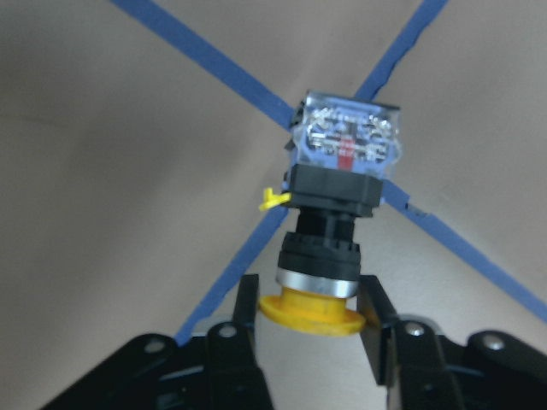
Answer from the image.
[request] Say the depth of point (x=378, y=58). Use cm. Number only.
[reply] 18.3
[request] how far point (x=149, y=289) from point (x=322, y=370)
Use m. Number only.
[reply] 0.108
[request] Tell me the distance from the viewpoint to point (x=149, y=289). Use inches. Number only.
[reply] 7.7
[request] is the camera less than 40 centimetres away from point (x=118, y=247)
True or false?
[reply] True.
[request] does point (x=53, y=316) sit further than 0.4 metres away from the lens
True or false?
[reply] False.
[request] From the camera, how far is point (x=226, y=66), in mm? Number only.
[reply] 172
